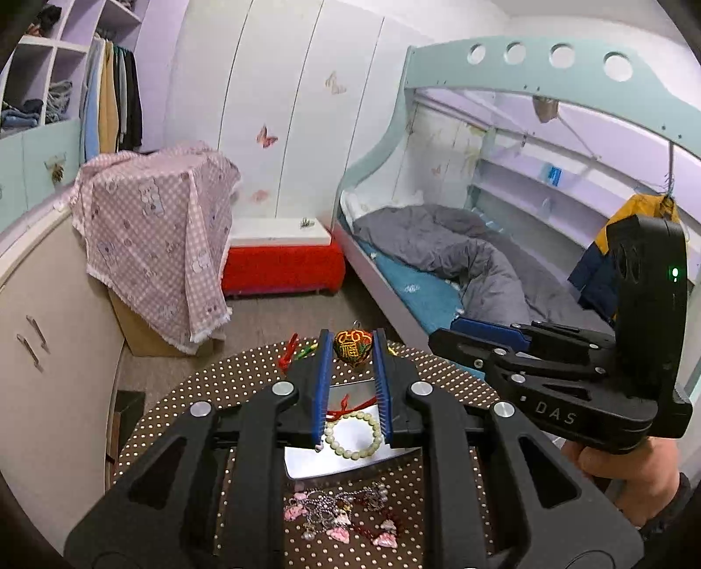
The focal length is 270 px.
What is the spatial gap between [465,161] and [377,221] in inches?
40.95

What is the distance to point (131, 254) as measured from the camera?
2.296ft

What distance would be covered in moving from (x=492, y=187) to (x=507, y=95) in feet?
2.704

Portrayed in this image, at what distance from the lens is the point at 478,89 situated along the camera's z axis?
3.000 ft

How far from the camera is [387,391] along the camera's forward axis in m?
0.075

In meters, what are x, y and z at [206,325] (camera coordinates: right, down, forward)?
(-0.506, 0.188, 0.830)

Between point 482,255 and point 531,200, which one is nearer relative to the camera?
point 482,255

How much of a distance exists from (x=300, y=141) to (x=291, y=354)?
54.51 inches

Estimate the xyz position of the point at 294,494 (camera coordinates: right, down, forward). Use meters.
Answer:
(-0.057, 0.218, 0.193)

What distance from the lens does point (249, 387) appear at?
0.298m

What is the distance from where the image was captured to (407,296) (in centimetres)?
107.9

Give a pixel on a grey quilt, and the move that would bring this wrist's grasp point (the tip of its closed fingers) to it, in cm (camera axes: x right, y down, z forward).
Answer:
[460, 258], offset (49.0, -9.1, 102.4)

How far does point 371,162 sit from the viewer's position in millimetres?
1620

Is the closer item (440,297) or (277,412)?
(277,412)

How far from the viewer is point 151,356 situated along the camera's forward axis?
94.4 cm

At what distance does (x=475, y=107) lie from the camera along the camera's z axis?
62.84 inches

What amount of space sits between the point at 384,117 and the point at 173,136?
1.261 m

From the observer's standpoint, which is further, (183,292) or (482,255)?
(482,255)
